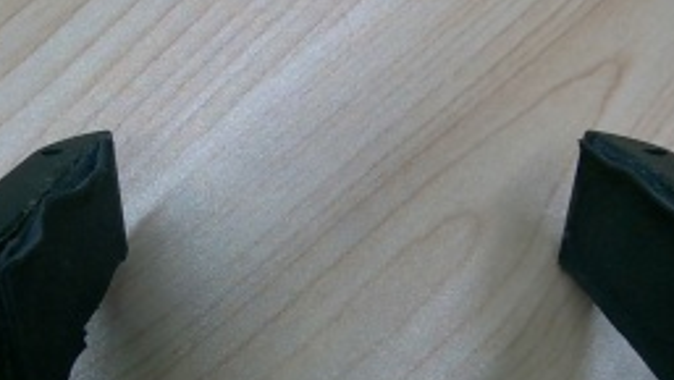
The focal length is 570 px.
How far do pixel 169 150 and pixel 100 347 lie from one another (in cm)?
3.7

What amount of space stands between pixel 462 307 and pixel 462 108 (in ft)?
0.130

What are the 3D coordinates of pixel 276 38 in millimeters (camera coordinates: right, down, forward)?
(-13, -32, 118)

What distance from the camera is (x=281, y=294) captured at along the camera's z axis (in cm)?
9.8

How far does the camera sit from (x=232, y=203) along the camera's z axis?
104 mm

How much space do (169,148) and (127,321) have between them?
0.033 meters

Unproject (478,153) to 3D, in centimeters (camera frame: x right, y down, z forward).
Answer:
(2.7, -0.7, 11.1)

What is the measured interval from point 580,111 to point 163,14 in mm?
88

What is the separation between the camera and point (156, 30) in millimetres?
118

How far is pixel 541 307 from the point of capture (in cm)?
10.0

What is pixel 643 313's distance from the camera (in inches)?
3.04

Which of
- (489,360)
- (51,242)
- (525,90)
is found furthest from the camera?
(525,90)

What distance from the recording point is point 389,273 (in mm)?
100

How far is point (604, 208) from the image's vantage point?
0.272 ft

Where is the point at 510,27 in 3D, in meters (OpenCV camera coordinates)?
(0.037, -0.035, 0.123)

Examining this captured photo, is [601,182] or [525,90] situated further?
[525,90]

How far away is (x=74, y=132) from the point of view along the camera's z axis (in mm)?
107

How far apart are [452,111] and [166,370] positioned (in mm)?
71

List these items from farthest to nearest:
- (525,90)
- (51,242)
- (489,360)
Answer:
(525,90), (489,360), (51,242)

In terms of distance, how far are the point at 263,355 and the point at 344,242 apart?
0.94 inches

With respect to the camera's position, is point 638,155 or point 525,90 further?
point 525,90

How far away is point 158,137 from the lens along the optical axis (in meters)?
0.108

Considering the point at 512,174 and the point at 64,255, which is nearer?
the point at 64,255
